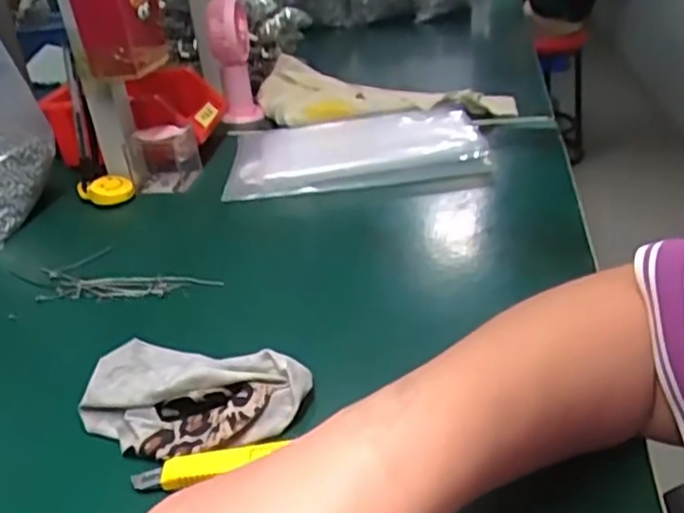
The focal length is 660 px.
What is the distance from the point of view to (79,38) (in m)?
0.627

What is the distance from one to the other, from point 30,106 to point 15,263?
0.149 m

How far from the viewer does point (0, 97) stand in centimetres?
60.6

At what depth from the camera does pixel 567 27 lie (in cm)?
219.6

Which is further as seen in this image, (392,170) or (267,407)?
(392,170)

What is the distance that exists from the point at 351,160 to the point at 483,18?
1029 millimetres

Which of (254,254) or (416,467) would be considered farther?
(254,254)

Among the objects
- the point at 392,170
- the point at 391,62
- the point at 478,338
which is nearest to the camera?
the point at 478,338

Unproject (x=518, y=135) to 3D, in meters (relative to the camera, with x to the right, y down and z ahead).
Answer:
(0.185, -0.127, 0.696)

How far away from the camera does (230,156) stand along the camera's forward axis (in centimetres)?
75.1

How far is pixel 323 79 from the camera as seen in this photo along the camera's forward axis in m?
0.866

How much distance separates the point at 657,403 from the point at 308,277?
32.6 centimetres

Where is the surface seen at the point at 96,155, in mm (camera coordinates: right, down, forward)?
(-266, -109, 719)

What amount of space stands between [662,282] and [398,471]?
167mm

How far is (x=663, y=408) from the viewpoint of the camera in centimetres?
31.0

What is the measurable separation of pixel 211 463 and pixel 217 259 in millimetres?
268

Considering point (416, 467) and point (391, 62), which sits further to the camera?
point (391, 62)

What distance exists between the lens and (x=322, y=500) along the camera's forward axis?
205mm

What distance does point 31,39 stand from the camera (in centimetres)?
137.1

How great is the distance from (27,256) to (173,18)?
51.2 cm

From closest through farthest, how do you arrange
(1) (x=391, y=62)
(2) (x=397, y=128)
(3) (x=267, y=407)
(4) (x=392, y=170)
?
(3) (x=267, y=407) < (4) (x=392, y=170) < (2) (x=397, y=128) < (1) (x=391, y=62)

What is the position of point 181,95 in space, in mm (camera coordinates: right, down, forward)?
(-206, -207, 851)

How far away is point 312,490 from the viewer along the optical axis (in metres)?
0.207
